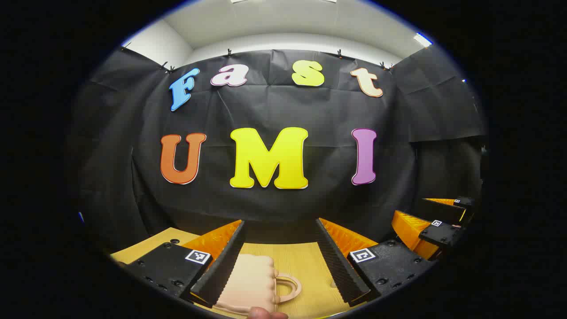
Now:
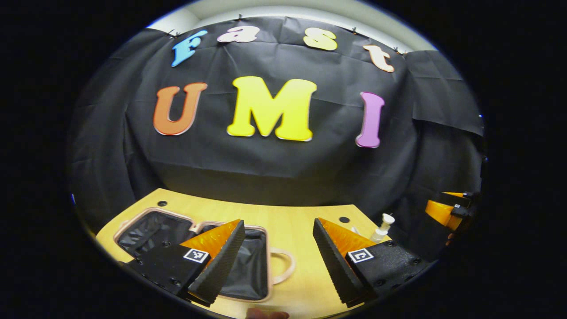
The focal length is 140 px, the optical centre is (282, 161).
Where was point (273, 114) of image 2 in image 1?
[270, 166]
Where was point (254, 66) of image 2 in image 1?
[247, 115]
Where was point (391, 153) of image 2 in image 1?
[390, 180]
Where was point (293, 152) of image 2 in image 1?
[292, 198]
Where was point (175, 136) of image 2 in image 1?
[182, 185]
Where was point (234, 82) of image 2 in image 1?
[231, 135]
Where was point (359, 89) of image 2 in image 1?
[350, 126]
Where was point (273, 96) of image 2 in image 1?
[268, 149]
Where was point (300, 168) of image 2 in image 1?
[301, 212]
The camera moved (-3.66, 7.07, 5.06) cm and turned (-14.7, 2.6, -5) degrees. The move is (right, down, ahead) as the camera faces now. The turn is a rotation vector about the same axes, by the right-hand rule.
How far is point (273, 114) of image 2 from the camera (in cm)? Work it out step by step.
In image 1: (270, 166)
Lens distortion: too large to triangulate
Estimated depth ≈ 50.5 cm
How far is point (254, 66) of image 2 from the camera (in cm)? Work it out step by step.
In image 1: (247, 115)
Lens distortion: too large to triangulate
Estimated depth ≈ 45.4 cm
